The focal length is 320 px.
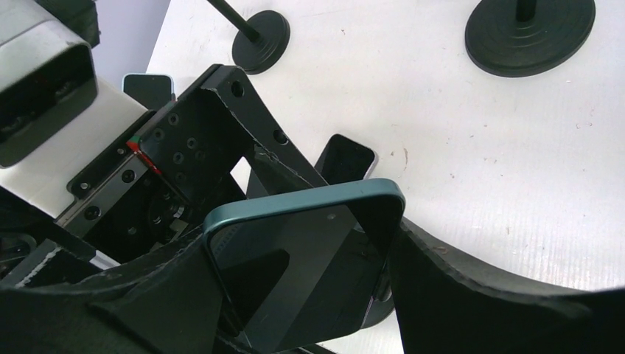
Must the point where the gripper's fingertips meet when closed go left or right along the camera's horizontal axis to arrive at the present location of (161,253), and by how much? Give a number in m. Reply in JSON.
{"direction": "left", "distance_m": 0.046}

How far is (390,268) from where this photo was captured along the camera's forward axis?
0.138 metres

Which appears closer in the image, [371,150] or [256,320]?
[256,320]

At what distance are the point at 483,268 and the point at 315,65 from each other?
1.427 feet

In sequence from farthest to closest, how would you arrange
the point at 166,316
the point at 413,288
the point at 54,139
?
the point at 54,139
the point at 413,288
the point at 166,316

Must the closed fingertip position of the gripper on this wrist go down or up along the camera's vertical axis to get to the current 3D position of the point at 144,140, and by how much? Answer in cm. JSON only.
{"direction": "up", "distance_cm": 3.5}

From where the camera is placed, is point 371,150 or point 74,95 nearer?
point 74,95

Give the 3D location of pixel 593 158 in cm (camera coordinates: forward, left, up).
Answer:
(28.4, -25.3, 2.0)

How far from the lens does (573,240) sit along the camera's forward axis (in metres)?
0.276

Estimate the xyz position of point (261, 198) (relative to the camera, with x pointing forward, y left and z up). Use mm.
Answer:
(105, 17, -6)

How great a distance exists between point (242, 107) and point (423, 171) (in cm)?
25.5

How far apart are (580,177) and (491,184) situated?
71 mm

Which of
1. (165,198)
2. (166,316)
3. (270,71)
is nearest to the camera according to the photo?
(166,316)

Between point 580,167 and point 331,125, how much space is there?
0.269 meters

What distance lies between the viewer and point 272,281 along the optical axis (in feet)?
0.407

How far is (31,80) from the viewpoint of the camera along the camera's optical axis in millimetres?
99

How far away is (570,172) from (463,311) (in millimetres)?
297

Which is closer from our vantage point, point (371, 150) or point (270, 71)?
point (371, 150)

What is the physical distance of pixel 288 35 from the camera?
51.2 centimetres

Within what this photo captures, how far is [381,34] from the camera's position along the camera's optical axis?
43.0cm

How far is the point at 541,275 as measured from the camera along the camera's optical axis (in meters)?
0.281

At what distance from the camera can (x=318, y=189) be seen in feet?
0.355

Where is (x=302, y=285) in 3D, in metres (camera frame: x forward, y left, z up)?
(0.129, 0.004, -0.043)

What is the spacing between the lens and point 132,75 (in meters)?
0.508

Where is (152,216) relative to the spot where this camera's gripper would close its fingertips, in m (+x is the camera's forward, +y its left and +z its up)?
(0.007, 0.078, 0.000)

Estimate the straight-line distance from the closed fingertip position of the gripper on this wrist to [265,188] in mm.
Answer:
50

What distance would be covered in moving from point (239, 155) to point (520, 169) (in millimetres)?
277
